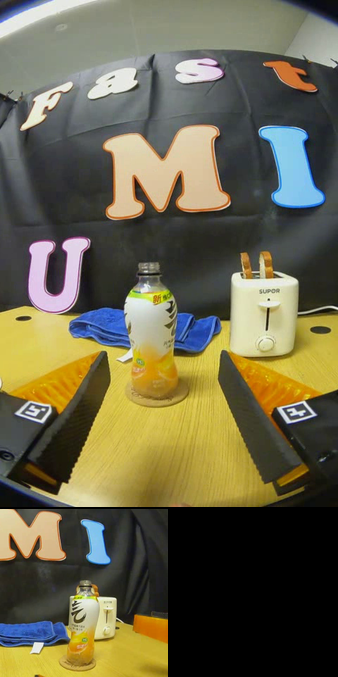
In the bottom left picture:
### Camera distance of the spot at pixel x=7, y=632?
Around 41 centimetres.

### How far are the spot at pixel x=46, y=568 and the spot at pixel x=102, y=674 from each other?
Around 50 centimetres.

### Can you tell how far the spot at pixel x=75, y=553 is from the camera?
Around 67 centimetres.

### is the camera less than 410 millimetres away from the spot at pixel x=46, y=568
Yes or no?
No.

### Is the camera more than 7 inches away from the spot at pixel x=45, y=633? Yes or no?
Yes.

